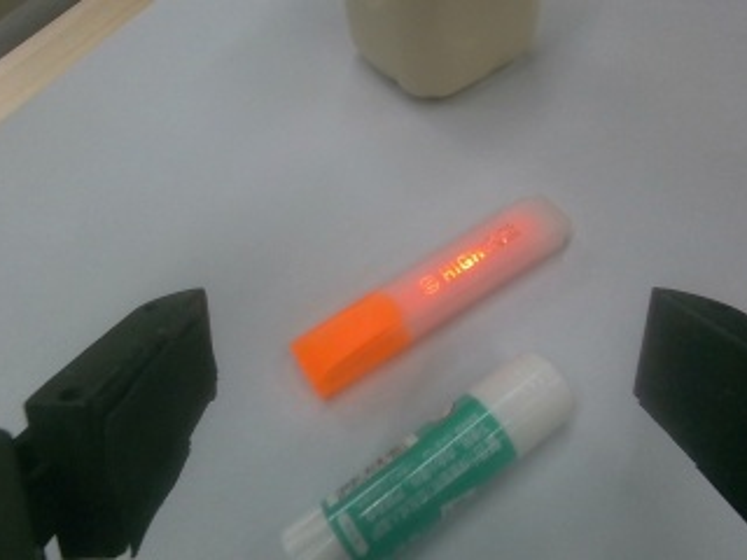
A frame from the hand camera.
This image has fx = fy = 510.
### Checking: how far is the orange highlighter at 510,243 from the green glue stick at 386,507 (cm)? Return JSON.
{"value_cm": 10.8}

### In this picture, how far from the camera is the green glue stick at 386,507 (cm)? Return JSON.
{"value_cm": 14.4}

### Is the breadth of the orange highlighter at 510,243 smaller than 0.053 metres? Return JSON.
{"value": true}

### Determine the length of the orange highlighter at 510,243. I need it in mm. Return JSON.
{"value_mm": 119}

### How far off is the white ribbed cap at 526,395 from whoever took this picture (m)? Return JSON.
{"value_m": 0.157}

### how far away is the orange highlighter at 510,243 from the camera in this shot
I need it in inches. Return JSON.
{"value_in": 7.8}

